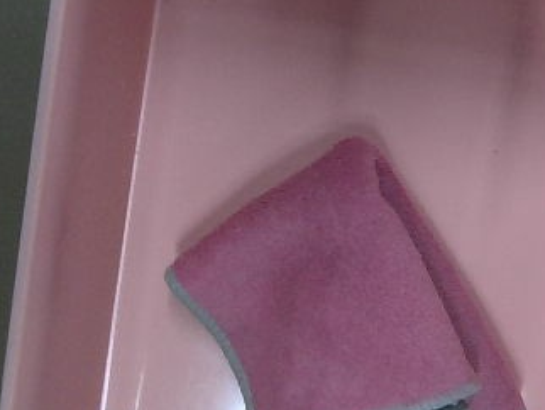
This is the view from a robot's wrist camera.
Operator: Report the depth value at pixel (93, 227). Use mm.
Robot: 304 mm
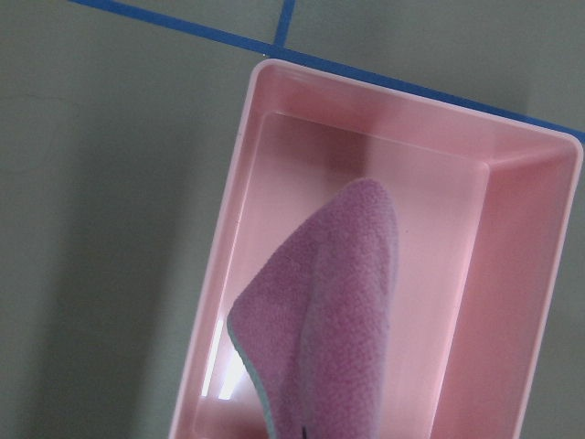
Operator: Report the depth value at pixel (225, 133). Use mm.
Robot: 376 mm
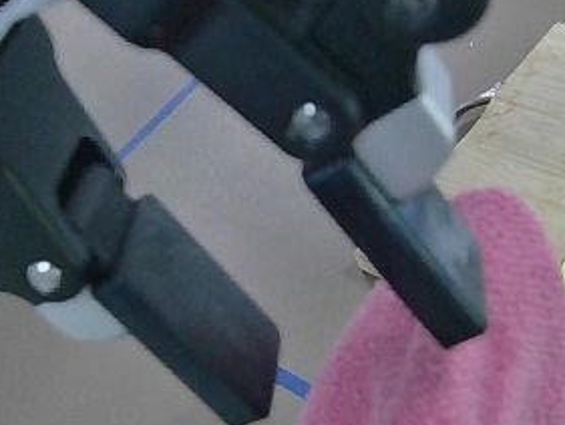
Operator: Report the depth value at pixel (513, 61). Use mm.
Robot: 682 mm
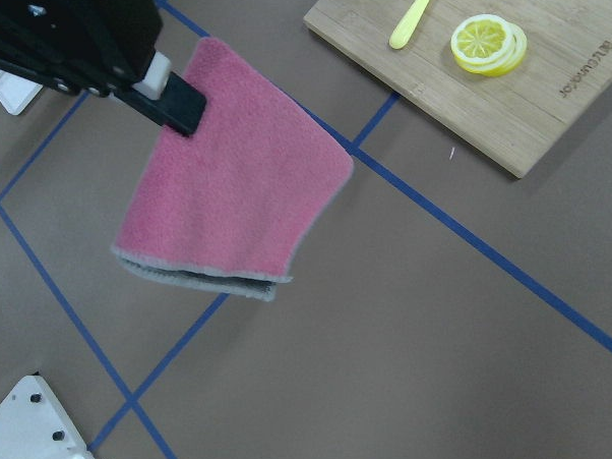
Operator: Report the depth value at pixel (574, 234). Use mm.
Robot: 437 mm
